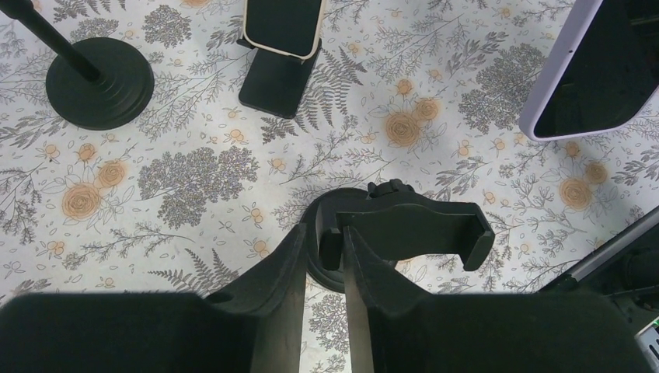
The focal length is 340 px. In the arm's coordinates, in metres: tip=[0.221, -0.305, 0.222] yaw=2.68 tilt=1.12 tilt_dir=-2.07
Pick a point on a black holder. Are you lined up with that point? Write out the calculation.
Black holder: pixel (99, 78)
Where the gripper would land if it went straight down: (326, 231)
Error right in the picture ≈ -0.241 m
Error up in the picture ≈ 0.192 m
Picture right, in the arm's axes = (cos(yaw), sin(yaw)) = (cos(2.68), sin(2.68)) = (-0.895, 0.445)
Picture up, in the arm's axes = (-sin(yaw), cos(yaw)) = (-0.445, -0.895)
Move = error right × picture right + error up × picture up = -0.241 × (-0.895, 0.445) + 0.192 × (-0.445, -0.895) = (0.130, -0.279) m
New position = tip + move = (0.221, -0.305) + (0.130, -0.279) = (0.351, -0.584) m
Length of the move = √(0.130² + (-0.279)²) = 0.308 m
Lined up (within 0.02 m)? 0.308 ≥ 0.02, so no
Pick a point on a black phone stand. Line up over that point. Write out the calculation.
Black phone stand: pixel (270, 93)
Where the gripper would land if it went straight down: (326, 231)
Error right in the picture ≈ -0.052 m
Error up in the picture ≈ 0.186 m
Picture right, in the arm's axes = (cos(yaw), sin(yaw)) = (cos(2.68), sin(2.68)) = (-0.895, 0.445)
Picture up, in the arm's axes = (-sin(yaw), cos(yaw)) = (-0.445, -0.895)
Move = error right × picture right + error up × picture up = -0.052 × (-0.895, 0.445) + 0.186 × (-0.445, -0.895) = (-0.036, -0.190) m
New position = tip + move = (0.221, -0.305) + (-0.036, -0.190) = (0.185, -0.495) m
Length of the move = √((-0.036)² + (-0.190)²) = 0.193 m
Lined up to begin with (within 0.02 m)? 0.193 ≥ 0.02, so no
